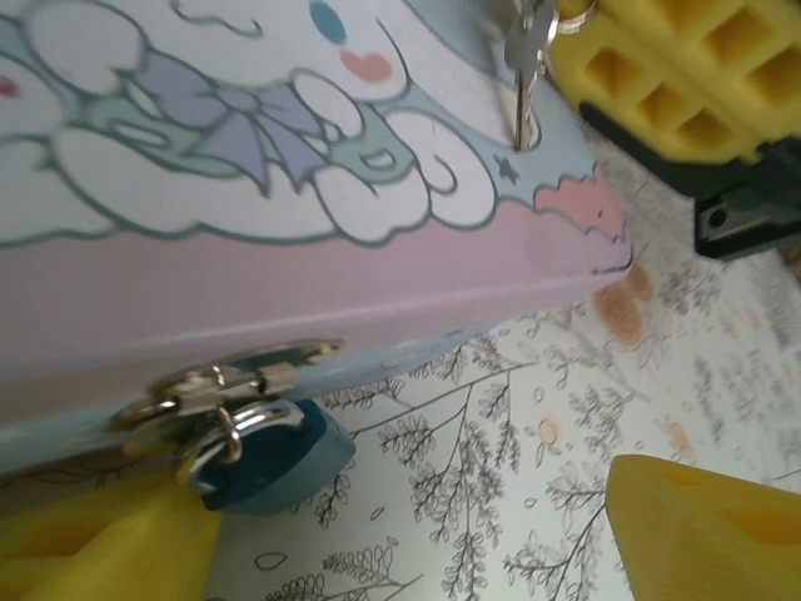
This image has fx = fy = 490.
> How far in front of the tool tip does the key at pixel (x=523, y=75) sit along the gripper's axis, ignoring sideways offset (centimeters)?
3 centimetres
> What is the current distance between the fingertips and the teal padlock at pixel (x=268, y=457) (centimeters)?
3 centimetres
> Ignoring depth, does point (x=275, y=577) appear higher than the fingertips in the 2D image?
No
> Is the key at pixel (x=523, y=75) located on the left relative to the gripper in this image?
No
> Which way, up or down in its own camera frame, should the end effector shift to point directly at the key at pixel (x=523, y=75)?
Up
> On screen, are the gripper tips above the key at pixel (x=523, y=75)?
No
